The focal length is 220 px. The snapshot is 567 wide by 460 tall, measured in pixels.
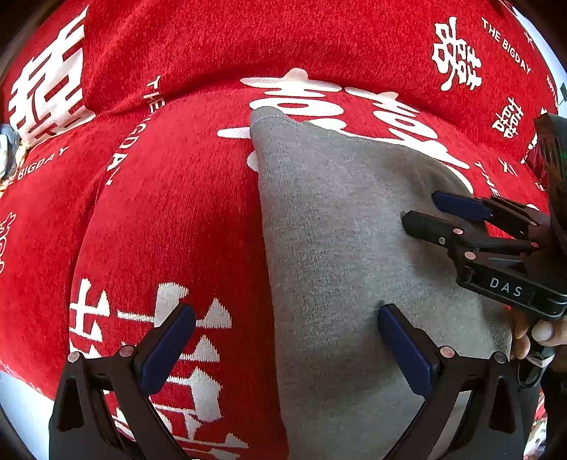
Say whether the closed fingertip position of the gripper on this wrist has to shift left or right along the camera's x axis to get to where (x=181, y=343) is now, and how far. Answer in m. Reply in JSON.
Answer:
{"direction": "left", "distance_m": 0.049}

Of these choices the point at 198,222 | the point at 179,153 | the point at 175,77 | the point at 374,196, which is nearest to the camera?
the point at 374,196

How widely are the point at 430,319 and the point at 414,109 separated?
18.75 inches

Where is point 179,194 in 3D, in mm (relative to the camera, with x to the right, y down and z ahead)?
(-99, -44, 185)

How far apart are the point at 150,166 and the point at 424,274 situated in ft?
0.935

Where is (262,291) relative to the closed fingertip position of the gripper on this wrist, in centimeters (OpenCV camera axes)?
(-1.6, 0.1, 2.0)

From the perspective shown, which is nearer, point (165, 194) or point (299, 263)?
point (299, 263)

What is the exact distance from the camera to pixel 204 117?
259 mm

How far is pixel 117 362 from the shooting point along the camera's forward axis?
5.3cm

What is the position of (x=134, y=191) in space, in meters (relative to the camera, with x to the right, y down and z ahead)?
(-0.162, -0.053, 0.192)

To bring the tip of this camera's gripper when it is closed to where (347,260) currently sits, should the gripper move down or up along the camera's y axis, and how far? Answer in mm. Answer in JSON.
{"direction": "up", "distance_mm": 24}

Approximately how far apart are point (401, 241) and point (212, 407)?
18.0 cm

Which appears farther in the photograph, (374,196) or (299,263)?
(374,196)

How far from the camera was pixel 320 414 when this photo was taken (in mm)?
86

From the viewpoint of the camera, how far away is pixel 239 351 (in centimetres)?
13.4

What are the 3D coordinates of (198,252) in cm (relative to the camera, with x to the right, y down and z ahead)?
(-6.6, 0.9, 16.0)

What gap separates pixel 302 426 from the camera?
0.282ft

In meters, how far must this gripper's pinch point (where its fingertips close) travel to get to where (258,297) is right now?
0.027

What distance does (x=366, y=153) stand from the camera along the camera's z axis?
178 millimetres

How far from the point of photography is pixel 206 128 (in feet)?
0.795

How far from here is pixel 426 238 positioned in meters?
0.129

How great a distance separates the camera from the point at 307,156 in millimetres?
149

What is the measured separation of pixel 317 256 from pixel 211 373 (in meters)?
0.111

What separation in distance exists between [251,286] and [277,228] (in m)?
0.053

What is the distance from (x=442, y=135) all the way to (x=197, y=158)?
1.441ft

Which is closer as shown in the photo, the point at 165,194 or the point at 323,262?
the point at 323,262

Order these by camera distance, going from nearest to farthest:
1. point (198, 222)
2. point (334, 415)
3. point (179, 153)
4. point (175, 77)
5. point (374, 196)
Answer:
point (334, 415)
point (374, 196)
point (198, 222)
point (179, 153)
point (175, 77)
